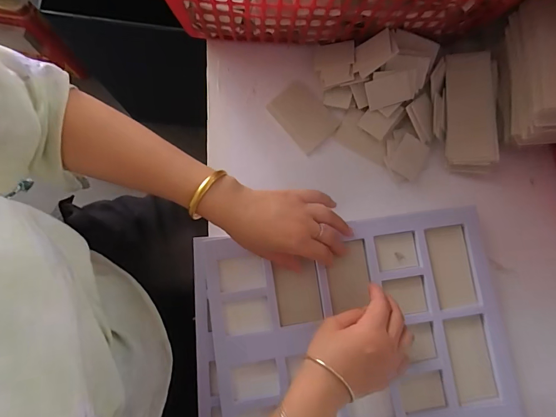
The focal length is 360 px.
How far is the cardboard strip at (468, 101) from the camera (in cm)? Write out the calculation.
Opposite edges: (471, 52), (471, 165)
Real span ≈ 14.8 cm
Apparent span = 165 - 52 = 113 px
Distance = focal length * real span / apparent span = 360 * 14.8 / 113 = 47.2 cm
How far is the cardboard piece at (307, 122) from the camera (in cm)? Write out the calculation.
Opposite edges: (281, 91), (325, 140)
Real span ≈ 9.0 cm
Apparent span = sqrt((325 - 281)^2 + (140 - 91)^2) = 66 px
Distance = focal length * real span / apparent span = 360 * 9.0 / 66 = 49.1 cm
